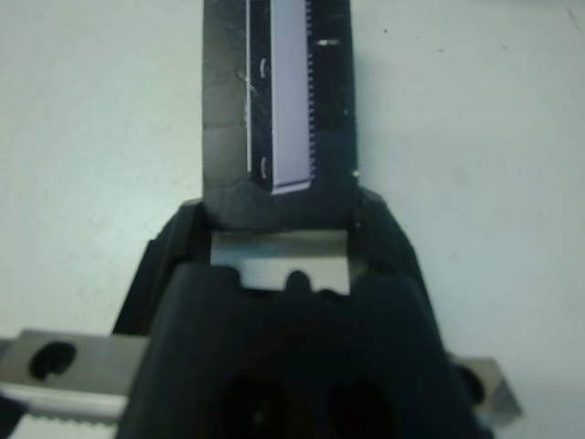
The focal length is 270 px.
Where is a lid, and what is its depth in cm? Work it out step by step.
Pixel: (279, 101)
Edges: (203, 116), (354, 114)
Span in the image = sqrt((354 - 203)**2 + (116 - 114)**2) = 151 px
Real span ~ 5.6 cm
Distance = focal length * real span / span in the image = 270 * 5.6 / 151 = 10.0 cm
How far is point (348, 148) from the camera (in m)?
0.094
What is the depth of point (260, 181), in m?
0.096
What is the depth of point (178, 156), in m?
0.129
